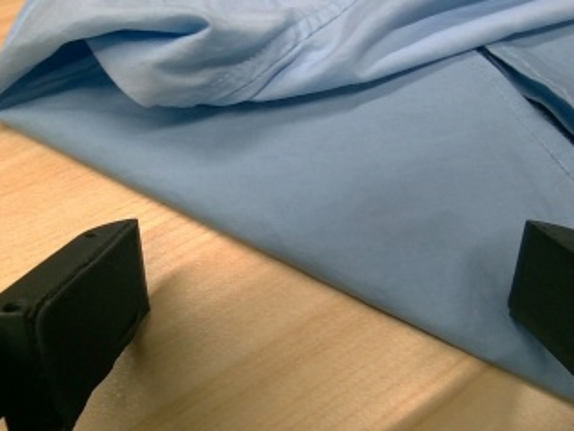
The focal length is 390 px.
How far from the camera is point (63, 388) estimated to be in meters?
0.063

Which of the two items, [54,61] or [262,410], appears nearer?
[262,410]

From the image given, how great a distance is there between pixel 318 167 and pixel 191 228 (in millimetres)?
38

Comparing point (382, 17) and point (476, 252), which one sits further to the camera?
point (382, 17)

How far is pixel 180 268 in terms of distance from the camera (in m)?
0.099

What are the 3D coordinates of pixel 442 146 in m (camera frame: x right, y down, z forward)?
(0.045, -0.020, 0.112)

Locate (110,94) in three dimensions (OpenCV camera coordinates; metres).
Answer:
(-0.059, -0.041, 0.130)

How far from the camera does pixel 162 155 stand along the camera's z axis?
0.373ft

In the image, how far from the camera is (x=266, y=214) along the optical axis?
98 mm

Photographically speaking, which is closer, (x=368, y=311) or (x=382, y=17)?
(x=368, y=311)

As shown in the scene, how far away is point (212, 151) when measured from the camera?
0.107m

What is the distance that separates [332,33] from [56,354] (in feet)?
0.391

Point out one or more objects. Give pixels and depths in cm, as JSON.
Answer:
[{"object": "shirt", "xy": [343, 180], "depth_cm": 10.5}]

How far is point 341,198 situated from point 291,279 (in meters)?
0.029

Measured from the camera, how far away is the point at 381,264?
9.5 centimetres

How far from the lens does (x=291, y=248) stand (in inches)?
3.72

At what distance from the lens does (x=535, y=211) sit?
101mm

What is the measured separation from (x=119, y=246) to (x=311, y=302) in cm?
4.7
